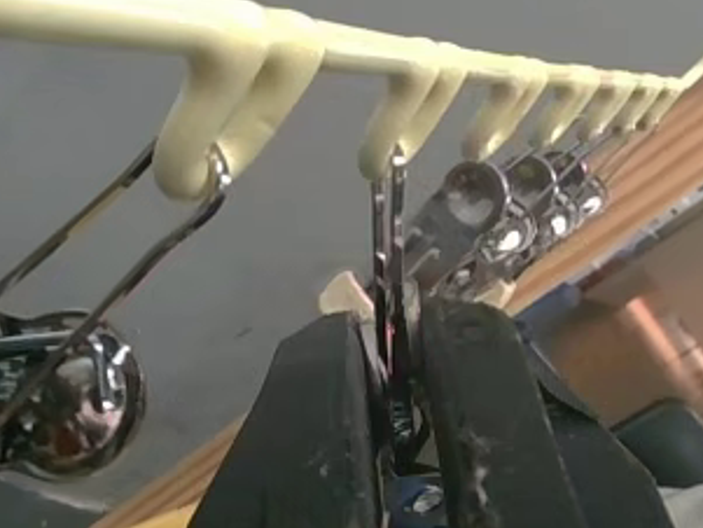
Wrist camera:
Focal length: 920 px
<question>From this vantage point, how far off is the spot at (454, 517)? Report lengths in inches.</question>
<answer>2.7 inches.</answer>
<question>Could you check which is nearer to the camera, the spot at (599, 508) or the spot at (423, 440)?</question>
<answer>The spot at (599, 508) is the nearer one.</answer>
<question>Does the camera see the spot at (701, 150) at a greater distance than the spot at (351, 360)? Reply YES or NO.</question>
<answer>YES</answer>
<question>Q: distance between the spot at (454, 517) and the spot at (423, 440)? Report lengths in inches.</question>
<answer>About 1.1 inches.</answer>
